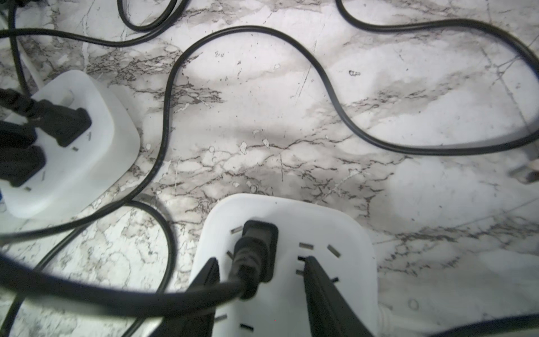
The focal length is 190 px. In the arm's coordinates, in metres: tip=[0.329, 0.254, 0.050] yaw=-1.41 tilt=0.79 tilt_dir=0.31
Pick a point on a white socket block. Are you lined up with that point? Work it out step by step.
White socket block: pixel (83, 169)
Spot straight below the gripper: (264, 270)
Offset right in the image ≈ -0.133 m
Offset up in the image ≈ 0.056 m
Image right, in the arm's axes = (cos(yaw), sin(yaw)) = (cos(-1.41), sin(-1.41)) = (0.160, -0.987)
Image up, in the arm's axes = (-sin(yaw), cos(yaw)) = (0.987, 0.160)
Move = offset right × image right + offset up × image up = -0.133 × (0.160, -0.987) + 0.056 × (0.987, 0.160) = (0.034, 0.140) m
Target = tip + move = (0.329, 0.254) + (0.034, 0.140) = (0.363, 0.394) m
Distance to move = √(0.034² + 0.140²) = 0.144 m
Lined up (within 0.02 m)? 0.144 ≥ 0.02, so no
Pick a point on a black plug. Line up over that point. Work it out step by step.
Black plug: pixel (62, 122)
Spot straight below the gripper: (264, 270)
Offset right in the image ≈ -0.142 m
Offset up in the image ≈ 0.084 m
Image right, in the arm's axes = (cos(yaw), sin(yaw)) = (cos(-1.41), sin(-1.41)) = (0.160, -0.987)
Image up, in the arm's axes = (-sin(yaw), cos(yaw)) = (0.987, 0.160)
Move = offset right × image right + offset up × image up = -0.142 × (0.160, -0.987) + 0.084 × (0.987, 0.160) = (0.060, 0.154) m
Target = tip + move = (0.329, 0.254) + (0.060, 0.154) = (0.389, 0.408) m
Distance to move = √(0.060² + 0.154²) = 0.165 m
Lined up to begin with (within 0.02 m)? 0.165 ≥ 0.02, so no
